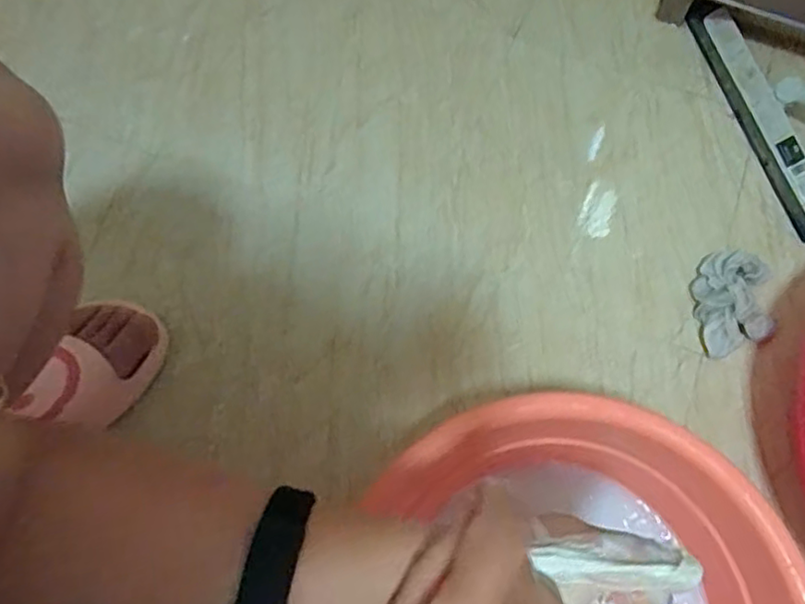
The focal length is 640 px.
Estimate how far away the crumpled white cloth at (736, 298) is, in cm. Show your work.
Edge pixels: (724, 250), (724, 359)
Actual span ≈ 10.8 cm
Span in the image = 359 − 250 = 109 px
Depth = focal length × actual span ÷ span in the image = 640 × 10.8 ÷ 109 = 63.4 cm
